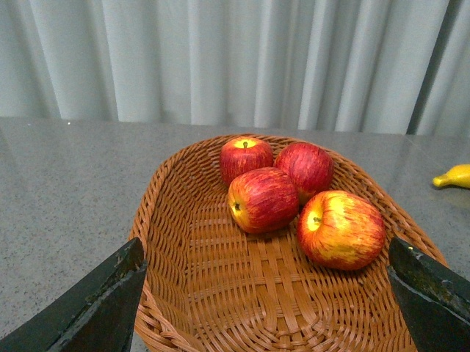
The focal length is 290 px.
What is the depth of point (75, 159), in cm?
48.3
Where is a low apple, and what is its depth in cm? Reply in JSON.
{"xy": [244, 154], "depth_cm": 33.8}
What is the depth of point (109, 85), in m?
0.644
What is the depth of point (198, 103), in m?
0.625
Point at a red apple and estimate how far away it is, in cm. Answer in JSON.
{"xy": [340, 226], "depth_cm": 23.5}
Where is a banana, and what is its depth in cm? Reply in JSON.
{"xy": [457, 176], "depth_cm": 43.0}
